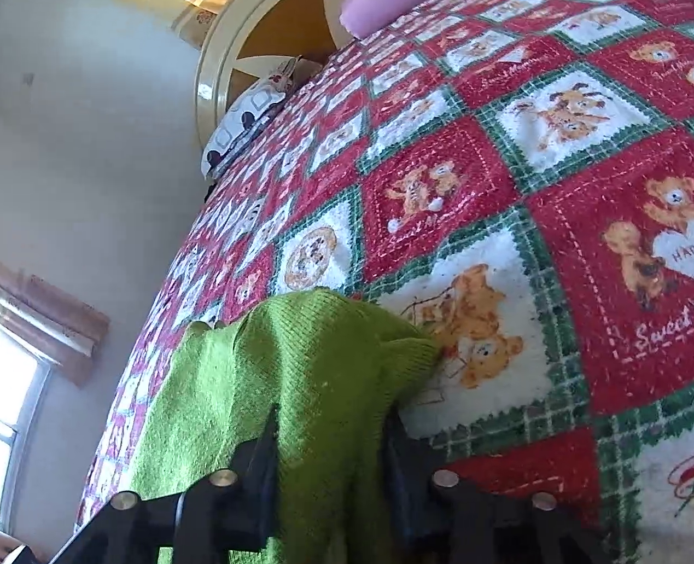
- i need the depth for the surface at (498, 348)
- 0.10 meters.
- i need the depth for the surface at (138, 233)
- 1.77 meters.
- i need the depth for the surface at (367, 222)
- 0.19 meters.
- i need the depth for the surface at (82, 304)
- 1.32 meters.
